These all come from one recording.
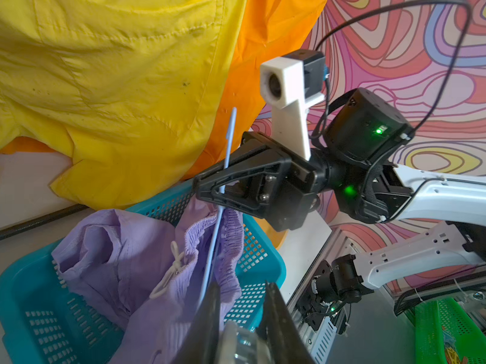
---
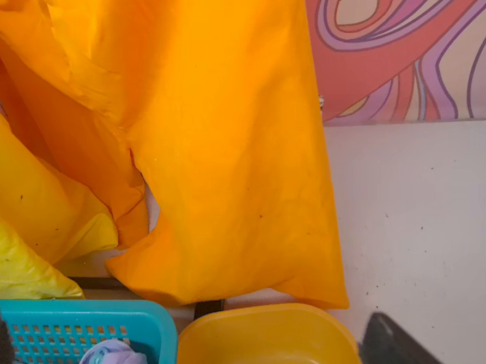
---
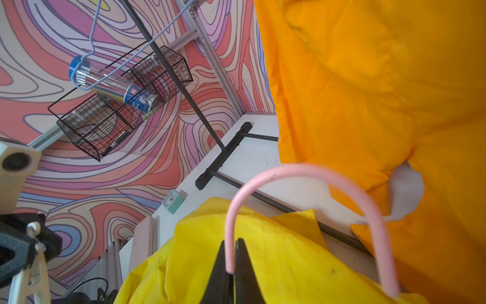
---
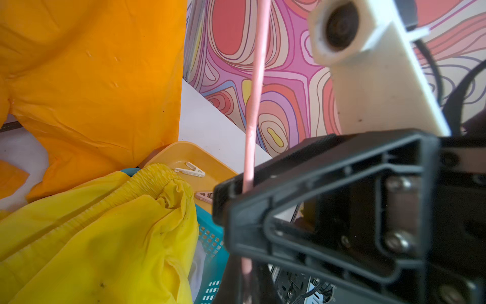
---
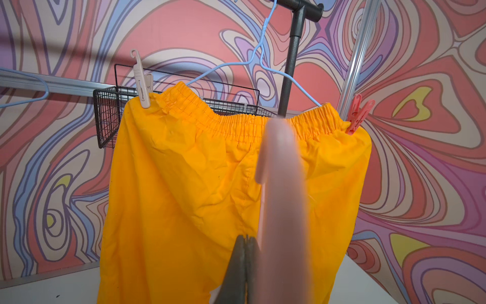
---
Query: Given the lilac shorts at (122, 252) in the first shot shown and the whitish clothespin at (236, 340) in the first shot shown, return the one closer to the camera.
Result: The whitish clothespin.
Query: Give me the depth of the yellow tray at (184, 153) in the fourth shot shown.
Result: 46.2 centimetres.
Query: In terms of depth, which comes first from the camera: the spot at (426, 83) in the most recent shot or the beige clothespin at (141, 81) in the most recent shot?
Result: The beige clothespin at (141, 81) in the most recent shot.
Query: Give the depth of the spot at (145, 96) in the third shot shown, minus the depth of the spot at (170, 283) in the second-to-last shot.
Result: 29.2 centimetres.
